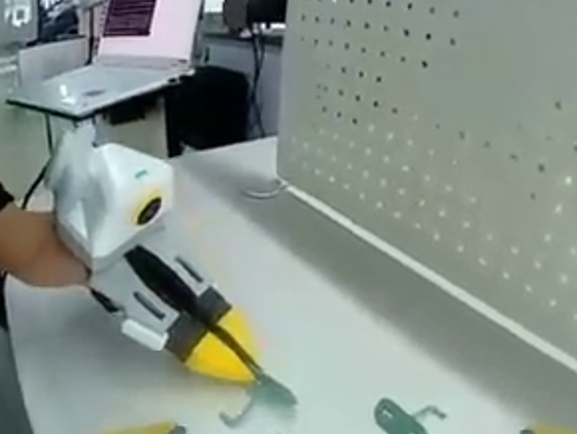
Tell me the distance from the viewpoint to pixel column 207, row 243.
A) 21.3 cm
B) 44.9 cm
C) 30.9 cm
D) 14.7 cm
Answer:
B) 44.9 cm
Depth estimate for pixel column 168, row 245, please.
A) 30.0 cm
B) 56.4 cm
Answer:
A) 30.0 cm
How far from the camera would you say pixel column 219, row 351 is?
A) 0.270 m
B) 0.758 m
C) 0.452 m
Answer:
A) 0.270 m
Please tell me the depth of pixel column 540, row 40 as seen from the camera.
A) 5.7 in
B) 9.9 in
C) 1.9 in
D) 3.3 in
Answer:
B) 9.9 in
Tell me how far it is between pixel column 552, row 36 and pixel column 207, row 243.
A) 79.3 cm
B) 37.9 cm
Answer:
B) 37.9 cm
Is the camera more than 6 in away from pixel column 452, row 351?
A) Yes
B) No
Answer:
A) Yes
